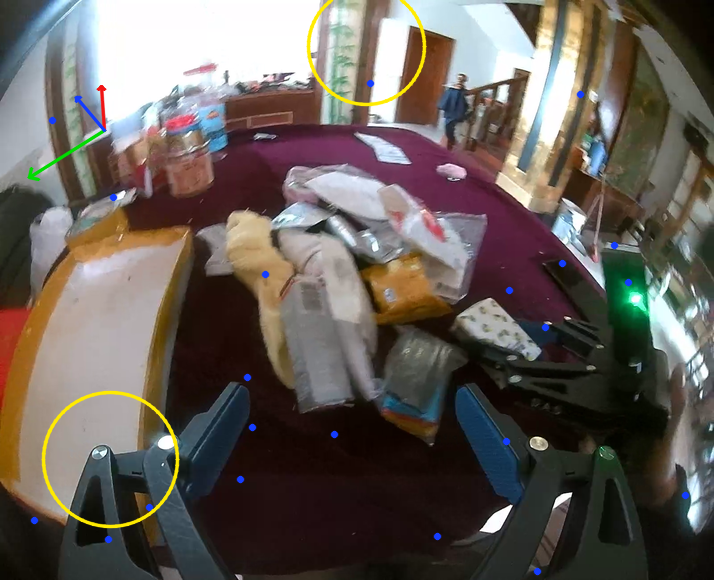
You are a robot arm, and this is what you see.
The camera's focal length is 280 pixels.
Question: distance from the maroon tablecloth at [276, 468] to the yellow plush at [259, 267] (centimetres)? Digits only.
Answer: 15.1

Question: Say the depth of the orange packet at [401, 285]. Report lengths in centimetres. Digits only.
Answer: 22.4

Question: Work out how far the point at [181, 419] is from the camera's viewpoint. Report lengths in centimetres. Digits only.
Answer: 15.4

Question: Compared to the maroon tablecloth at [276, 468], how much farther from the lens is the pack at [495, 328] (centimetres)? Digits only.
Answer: 6.7

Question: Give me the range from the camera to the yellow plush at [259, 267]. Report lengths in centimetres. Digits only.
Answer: 21.2

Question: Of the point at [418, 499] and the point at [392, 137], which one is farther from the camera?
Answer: point at [392, 137]

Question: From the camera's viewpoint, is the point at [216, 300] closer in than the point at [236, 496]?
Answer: no

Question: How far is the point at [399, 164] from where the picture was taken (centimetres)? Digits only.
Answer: 51.6

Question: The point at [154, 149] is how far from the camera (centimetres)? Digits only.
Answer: 31.8

